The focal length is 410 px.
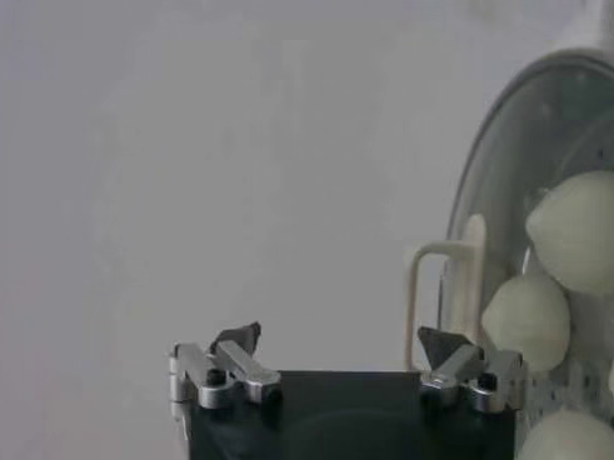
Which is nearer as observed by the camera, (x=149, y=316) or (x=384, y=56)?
(x=384, y=56)

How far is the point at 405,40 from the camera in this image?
0.561 meters

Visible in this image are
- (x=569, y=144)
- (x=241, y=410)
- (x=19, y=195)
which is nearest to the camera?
(x=241, y=410)

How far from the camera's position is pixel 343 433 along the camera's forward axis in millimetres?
133

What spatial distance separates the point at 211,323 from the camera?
608 millimetres

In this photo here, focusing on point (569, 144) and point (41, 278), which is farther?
point (41, 278)

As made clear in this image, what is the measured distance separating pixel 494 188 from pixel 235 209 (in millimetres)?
362

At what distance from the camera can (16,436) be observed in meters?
0.637

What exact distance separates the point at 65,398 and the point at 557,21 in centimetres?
89.6

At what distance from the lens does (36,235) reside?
2.055ft

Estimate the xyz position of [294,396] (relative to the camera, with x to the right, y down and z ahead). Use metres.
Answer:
(-0.005, 0.063, 0.154)

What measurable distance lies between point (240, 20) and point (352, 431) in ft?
1.882

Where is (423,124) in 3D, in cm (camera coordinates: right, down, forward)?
(16.2, -14.7, 56.7)

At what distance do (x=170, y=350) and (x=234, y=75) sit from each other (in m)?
0.407

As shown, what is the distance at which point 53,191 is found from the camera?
62.1 centimetres

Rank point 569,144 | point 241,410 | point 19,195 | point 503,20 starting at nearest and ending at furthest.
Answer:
point 241,410 < point 569,144 < point 503,20 < point 19,195

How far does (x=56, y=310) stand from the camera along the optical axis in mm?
629

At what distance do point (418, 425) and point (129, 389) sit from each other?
59.6 cm

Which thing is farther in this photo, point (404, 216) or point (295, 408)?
point (404, 216)

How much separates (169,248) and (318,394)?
0.498 metres

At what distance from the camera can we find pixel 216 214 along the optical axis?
0.594 meters

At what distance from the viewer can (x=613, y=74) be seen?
0.236 meters

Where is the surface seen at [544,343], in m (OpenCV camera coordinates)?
(0.187, 0.089, 0.314)
